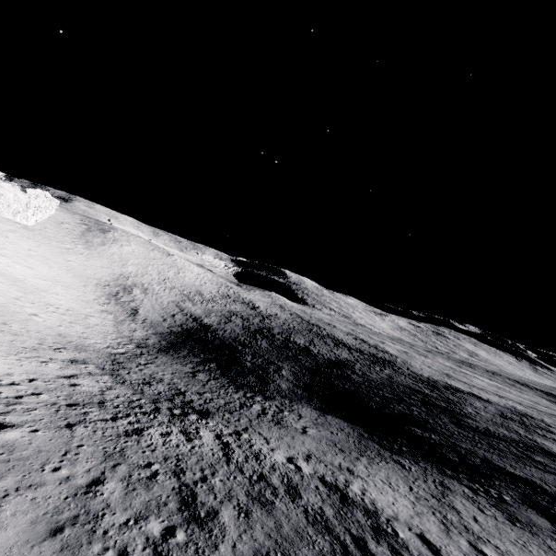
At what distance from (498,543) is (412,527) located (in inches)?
182

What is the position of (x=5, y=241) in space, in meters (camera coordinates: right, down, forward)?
(-45.97, -5.95, 50.35)

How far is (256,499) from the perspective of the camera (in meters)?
13.2

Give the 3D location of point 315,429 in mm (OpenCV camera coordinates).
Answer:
(3563, 14489, 27772)

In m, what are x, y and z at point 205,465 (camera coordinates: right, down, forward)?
(-3.74, 9.78, 15.22)

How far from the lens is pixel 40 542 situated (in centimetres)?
782

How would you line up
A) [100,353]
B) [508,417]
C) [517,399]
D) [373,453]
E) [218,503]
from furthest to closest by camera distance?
[517,399], [508,417], [100,353], [373,453], [218,503]

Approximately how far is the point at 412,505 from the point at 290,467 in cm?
720

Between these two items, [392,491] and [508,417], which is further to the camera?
[508,417]

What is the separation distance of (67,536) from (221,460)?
29.5 feet

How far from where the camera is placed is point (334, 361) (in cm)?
6159

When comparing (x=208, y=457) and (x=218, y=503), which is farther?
(x=208, y=457)

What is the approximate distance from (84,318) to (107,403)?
3228 cm

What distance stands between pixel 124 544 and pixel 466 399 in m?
60.8

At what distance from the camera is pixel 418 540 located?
13.1 m

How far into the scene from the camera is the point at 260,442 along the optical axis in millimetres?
21179

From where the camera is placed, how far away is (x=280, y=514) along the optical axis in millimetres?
12511

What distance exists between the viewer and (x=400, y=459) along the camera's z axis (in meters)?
24.0

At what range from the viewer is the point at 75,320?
143 ft

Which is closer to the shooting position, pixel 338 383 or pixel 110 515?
pixel 110 515

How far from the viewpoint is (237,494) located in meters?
13.2

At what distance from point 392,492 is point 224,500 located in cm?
1123

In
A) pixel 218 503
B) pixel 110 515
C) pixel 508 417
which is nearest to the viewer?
pixel 110 515
